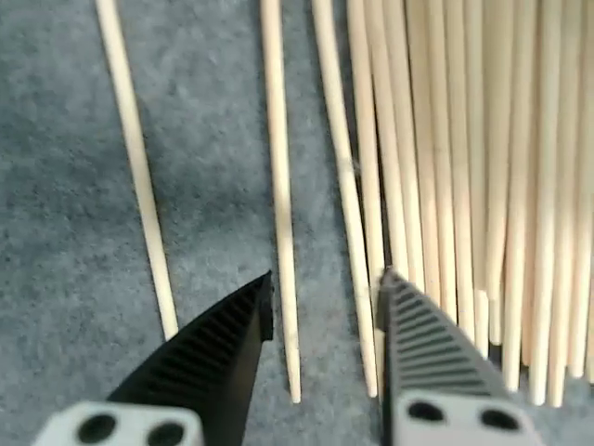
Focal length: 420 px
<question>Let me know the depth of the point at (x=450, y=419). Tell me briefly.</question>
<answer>The camera is 7.2 centimeters from the point at (x=450, y=419).</answer>
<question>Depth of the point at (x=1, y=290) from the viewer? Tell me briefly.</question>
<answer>18.3 centimeters from the camera.</answer>
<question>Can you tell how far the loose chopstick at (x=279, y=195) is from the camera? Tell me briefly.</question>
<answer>15.1 centimeters.</answer>
